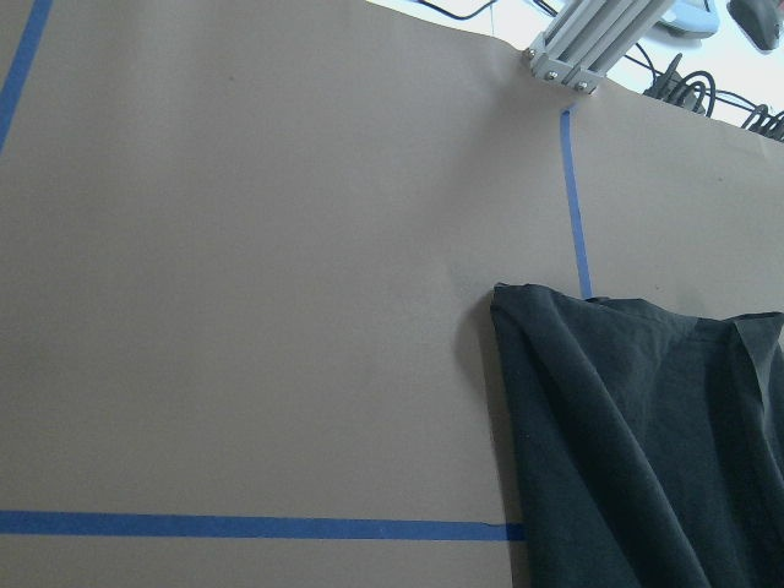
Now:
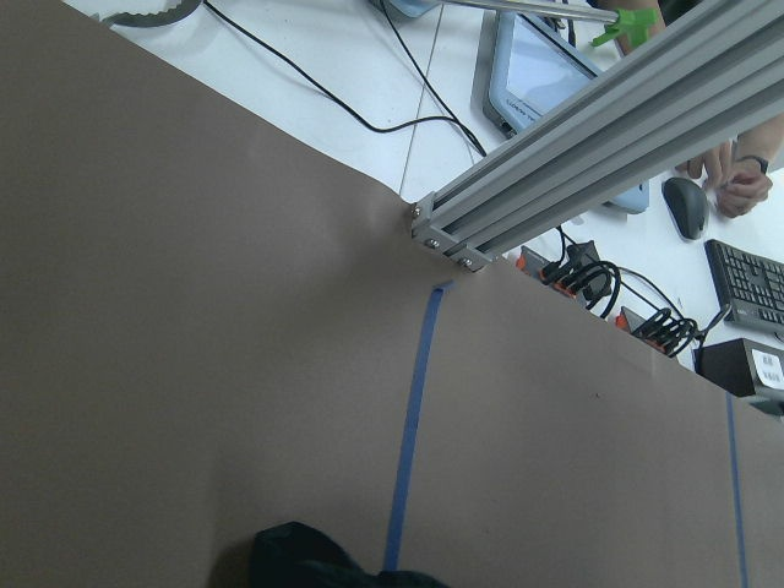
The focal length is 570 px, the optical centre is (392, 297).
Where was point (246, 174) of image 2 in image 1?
[399, 53]
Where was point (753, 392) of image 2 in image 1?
out of view
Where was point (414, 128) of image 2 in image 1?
[490, 8]
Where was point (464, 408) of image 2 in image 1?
[612, 199]
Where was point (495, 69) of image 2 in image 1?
out of view
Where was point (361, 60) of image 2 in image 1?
out of view
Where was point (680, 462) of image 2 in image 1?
out of view
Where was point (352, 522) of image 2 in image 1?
[554, 284]
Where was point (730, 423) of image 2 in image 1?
out of view
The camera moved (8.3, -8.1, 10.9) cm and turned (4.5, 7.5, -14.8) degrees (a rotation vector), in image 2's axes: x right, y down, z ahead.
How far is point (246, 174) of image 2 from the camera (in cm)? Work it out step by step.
Same point in image 1: (399, 53)
Lens distortion: small
Corrected for the turn = (399, 53) rotated by (-4.5, -7.5, 14.8) degrees = (381, 104)
Disparity in x = 381 - 246 = 135 px
Pixels from centre = 381 - 392 = -11 px
Depth = (focal length * move right - pixels from centre * move ahead) / disparity = (570 * 8.3 - (-11) * 10.9) / 135 = (4731 - (-119.9)) / 135 = 4850.9 / 135 = 35.9 cm
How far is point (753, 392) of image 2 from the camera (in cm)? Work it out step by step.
Same point in image 1: out of view, so can't triangulate
Estimated depth ≈ 73.9 cm
